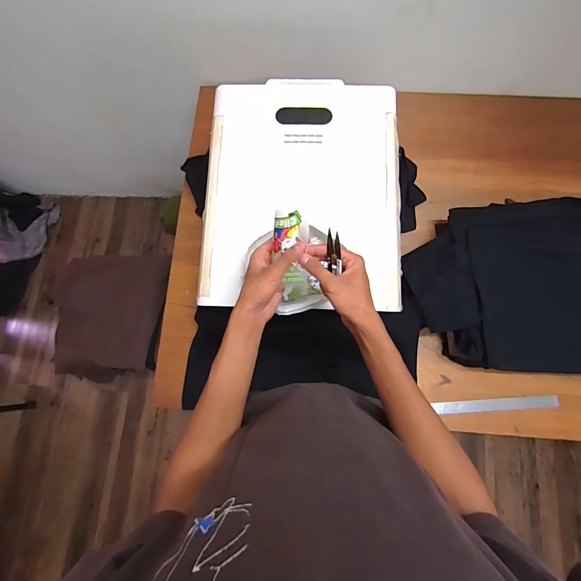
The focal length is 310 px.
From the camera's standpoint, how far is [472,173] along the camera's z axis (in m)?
0.820

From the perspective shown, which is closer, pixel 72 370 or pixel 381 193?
pixel 381 193

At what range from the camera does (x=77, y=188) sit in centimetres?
182.5

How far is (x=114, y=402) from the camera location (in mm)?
1460

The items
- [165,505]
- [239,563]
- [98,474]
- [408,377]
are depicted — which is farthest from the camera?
[98,474]

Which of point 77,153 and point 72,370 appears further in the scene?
point 77,153

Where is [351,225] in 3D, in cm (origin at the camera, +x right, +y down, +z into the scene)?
(12.7, -13.4, 64.7)

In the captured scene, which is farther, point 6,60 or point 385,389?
point 6,60

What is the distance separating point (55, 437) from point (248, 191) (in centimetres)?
156.0

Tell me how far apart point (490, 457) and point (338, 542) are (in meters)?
1.578

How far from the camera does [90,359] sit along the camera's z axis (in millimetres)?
1001

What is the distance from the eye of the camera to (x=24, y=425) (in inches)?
57.92

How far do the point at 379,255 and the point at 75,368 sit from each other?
3.468 ft

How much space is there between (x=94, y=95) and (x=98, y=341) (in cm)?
142.8

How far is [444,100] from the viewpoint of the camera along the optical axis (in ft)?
2.846

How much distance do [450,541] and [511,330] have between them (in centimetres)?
63.2

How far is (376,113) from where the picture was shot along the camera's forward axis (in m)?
0.675

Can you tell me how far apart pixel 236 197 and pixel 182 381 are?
446 mm

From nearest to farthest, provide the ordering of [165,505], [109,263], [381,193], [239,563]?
[239,563]
[165,505]
[381,193]
[109,263]

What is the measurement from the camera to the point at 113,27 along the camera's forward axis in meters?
1.571

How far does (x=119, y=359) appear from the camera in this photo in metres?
1.000

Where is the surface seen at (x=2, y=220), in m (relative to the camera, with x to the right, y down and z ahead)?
(-1.599, -0.386, 1.732)

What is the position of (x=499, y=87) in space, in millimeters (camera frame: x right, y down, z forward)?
(589, -572, 879)
